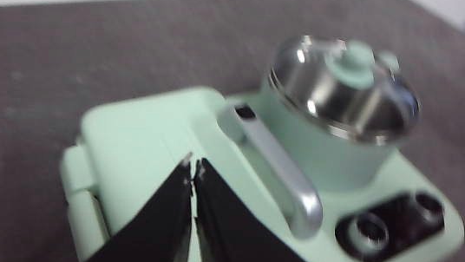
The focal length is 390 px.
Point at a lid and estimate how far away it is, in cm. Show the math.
Position in the image: (348, 88)
Edges: (274, 59), (417, 115)
Apparent size = √((417 - 274)² + (115 - 59)²) = 154 px
Actual size ≈ 15.2 cm
Distance from the camera = focal length × actual size / apparent size = 390 × 15.2 / 154 = 38.5 cm
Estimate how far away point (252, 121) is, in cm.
37.2
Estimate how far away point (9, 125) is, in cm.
48.2
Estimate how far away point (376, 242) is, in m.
0.352
